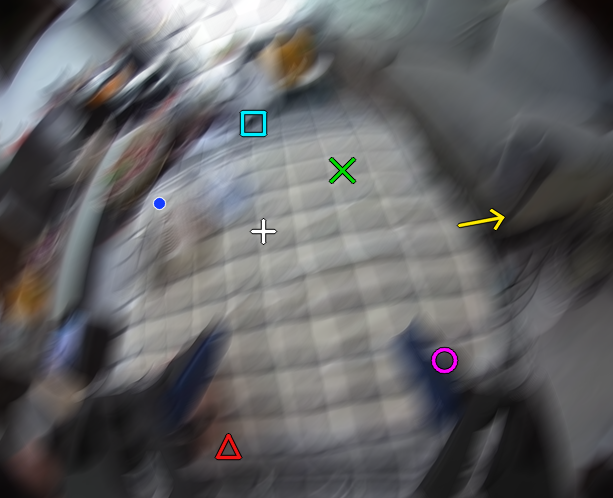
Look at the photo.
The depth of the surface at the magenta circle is 7.7 cm.
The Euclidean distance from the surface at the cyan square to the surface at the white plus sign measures 47.8 cm.
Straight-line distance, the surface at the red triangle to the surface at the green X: 40.9 cm.
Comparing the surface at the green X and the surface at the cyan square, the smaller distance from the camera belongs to the surface at the green X.
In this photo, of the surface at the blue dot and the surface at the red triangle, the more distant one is the surface at the blue dot.
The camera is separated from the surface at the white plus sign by 32.0 cm.
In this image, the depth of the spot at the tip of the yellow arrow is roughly 47.6 cm.
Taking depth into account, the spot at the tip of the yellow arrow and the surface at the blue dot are 78.5 cm apart.
